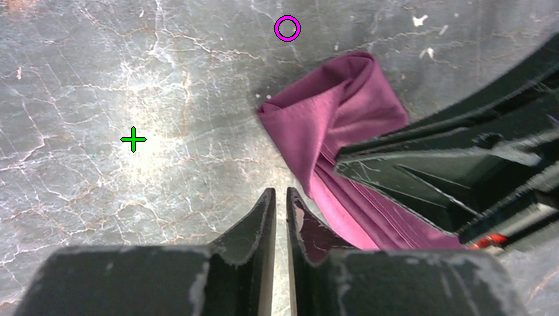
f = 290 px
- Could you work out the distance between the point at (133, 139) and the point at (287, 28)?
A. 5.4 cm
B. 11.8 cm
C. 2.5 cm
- B
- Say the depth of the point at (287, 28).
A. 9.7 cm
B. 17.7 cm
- B
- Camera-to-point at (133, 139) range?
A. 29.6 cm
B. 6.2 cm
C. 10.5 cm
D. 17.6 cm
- D
